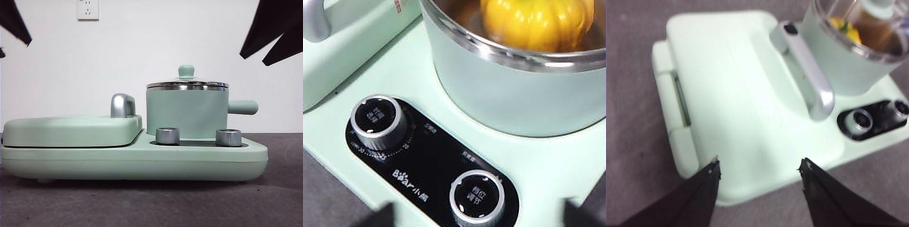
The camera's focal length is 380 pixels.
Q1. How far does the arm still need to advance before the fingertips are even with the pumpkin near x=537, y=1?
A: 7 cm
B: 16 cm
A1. B: 16 cm

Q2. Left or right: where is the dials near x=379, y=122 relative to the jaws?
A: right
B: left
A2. B: left

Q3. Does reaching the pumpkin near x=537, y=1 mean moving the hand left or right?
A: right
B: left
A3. A: right

